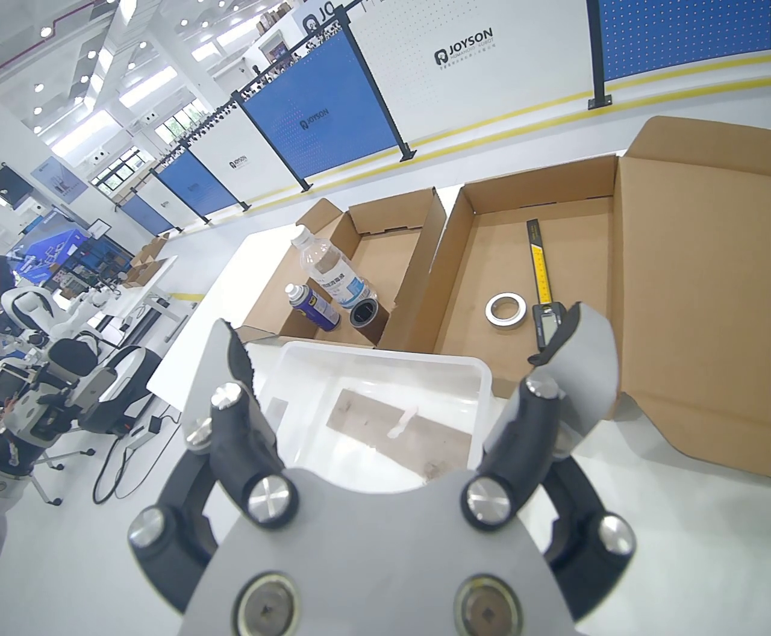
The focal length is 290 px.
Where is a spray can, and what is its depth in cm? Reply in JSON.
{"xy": [303, 299], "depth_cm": 47.1}
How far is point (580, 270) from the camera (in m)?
0.36
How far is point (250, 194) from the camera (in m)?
4.32
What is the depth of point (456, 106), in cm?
217.7
